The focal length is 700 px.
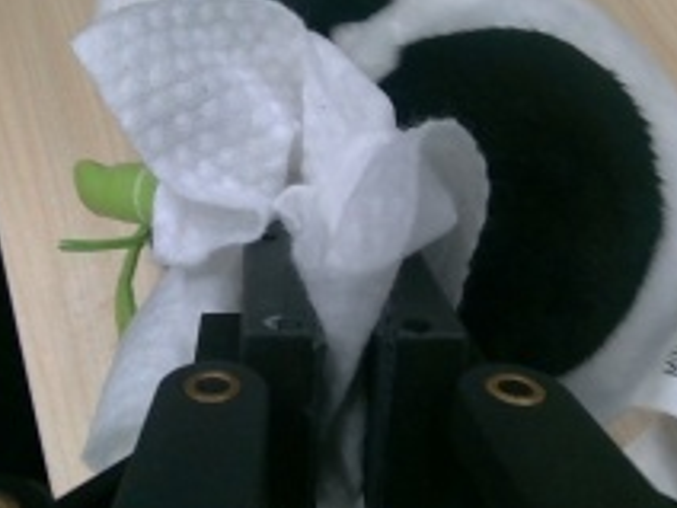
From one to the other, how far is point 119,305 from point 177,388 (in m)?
0.195

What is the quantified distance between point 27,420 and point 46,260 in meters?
0.125

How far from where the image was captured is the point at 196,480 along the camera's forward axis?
0.057 m

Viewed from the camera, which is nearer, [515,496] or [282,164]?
[515,496]

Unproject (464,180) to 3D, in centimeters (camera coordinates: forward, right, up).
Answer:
(9.9, 1.7, 1.0)

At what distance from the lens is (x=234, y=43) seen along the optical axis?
11.1 centimetres

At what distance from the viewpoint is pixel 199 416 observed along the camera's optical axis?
6.6 cm

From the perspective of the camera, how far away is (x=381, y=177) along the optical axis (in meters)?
0.090

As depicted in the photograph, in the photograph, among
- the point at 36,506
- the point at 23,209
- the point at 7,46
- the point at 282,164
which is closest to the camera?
the point at 36,506

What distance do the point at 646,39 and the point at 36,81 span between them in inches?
10.42

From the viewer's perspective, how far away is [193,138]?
0.358ft

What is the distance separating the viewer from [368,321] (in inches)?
3.43

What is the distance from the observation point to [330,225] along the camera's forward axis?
0.093 m

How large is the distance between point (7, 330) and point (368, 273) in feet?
1.064

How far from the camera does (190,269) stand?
4.34 inches

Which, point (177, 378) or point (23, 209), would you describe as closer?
point (177, 378)

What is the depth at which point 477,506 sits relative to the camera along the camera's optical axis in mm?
69

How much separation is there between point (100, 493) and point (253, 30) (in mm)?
77

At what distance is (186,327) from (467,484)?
0.166ft

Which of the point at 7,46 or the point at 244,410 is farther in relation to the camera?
the point at 7,46

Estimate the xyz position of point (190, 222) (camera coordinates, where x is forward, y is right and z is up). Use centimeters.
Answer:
(11.0, -2.4, 0.5)

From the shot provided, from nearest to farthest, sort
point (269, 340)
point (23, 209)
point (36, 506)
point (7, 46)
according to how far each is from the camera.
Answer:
point (36, 506) → point (269, 340) → point (23, 209) → point (7, 46)

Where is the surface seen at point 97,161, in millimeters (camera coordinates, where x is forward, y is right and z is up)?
(279, -101, 39)
